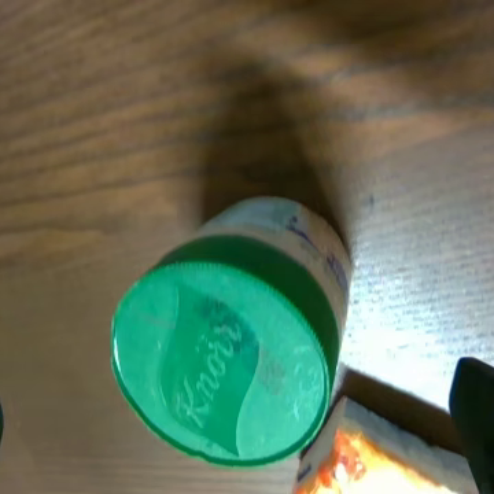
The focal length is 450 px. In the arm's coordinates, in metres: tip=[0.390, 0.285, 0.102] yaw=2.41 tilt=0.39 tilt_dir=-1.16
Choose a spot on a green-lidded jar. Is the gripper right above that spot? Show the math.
Green-lidded jar: at (229, 316)
Where the gripper would land: (249, 352)
Offset right in the picture ≈ -0.005 m
Offset up in the picture ≈ 0.009 m
Picture right, in the arm's axes = (cos(yaw), sin(yaw)) = (cos(2.41), sin(2.41)) = (-0.744, 0.668)
Picture up, in the arm's axes = (-sin(yaw), cos(yaw)) = (-0.668, -0.744)
Move = offset right × picture right + offset up × picture up = -0.005 × (-0.744, 0.668) + 0.009 × (-0.668, -0.744) = (-0.002, -0.010) m
New position = tip + move = (0.390, 0.285) + (-0.002, -0.010) = (0.388, 0.275) m
Length of the move = √((-0.002)² + (-0.010)²) = 0.010 m
Lined up (within 0.02 m)? 0.010 < 0.02, so yes
